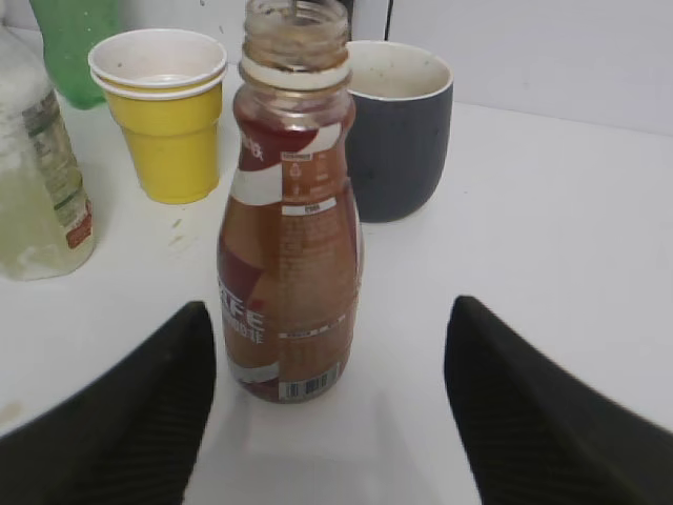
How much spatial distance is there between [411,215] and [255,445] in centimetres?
17.1

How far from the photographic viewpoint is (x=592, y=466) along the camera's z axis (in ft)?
0.203

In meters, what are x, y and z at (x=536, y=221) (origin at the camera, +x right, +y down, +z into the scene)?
(0.125, -0.008, 0.329)

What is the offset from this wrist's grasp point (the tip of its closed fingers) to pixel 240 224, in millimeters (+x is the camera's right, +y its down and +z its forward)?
(-31, -28, 47)

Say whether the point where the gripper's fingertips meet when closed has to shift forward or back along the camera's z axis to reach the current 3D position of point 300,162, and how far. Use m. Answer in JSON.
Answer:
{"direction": "forward", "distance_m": 0.029}

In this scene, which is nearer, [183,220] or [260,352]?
[260,352]

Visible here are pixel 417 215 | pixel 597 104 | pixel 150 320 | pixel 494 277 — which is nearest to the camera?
pixel 150 320

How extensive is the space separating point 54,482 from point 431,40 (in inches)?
16.66

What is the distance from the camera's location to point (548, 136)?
0.412m

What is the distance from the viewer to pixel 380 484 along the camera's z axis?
20.1 centimetres

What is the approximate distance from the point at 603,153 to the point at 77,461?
1.369 feet

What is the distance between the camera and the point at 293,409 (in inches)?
8.71

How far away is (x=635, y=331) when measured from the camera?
0.872 ft

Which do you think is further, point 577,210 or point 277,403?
point 577,210

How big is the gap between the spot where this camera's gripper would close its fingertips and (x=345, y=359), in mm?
109

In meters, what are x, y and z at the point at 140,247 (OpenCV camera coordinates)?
(-0.110, 0.008, 0.288)

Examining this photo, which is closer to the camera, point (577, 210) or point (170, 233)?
point (170, 233)

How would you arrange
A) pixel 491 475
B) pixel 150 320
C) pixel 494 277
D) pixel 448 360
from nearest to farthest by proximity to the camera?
1. pixel 491 475
2. pixel 448 360
3. pixel 150 320
4. pixel 494 277

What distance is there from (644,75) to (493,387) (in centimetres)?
40.1

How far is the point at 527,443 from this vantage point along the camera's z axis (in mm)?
81

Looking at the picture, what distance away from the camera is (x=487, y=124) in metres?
0.422

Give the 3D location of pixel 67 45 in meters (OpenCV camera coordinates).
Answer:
(-0.190, -0.131, 0.364)

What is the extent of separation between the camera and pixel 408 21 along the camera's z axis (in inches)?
16.45

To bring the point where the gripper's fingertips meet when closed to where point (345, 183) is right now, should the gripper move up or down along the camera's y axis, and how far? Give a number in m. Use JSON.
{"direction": "up", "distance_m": 0.042}

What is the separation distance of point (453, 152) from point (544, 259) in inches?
4.65

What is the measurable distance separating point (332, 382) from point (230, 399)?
1.75 inches

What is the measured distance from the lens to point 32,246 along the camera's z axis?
24.8 centimetres
